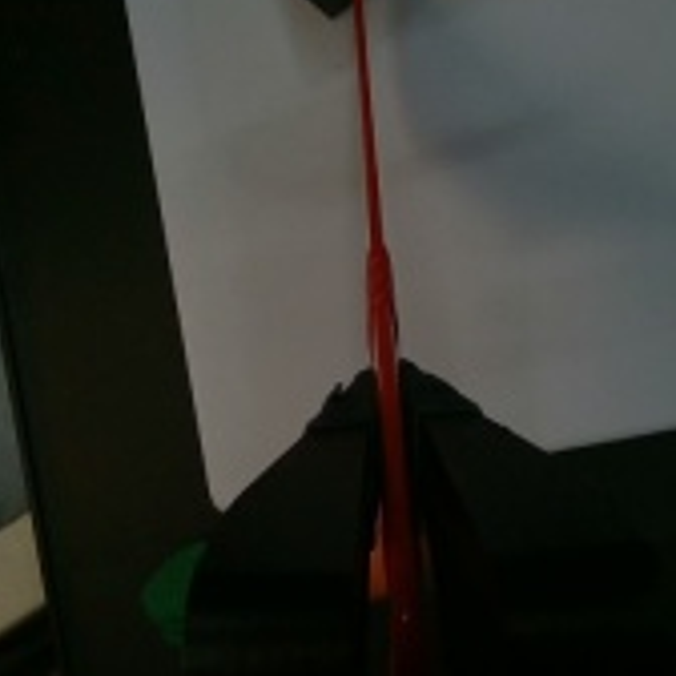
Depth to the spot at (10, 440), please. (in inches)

About 21.6 inches

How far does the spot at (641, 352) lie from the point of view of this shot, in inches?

About 8.8 inches

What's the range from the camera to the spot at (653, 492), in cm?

About 22.7 centimetres

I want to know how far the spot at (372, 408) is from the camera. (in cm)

About 12.0 centimetres

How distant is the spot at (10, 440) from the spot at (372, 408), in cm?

About 51.9 centimetres

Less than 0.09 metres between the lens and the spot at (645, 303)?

No

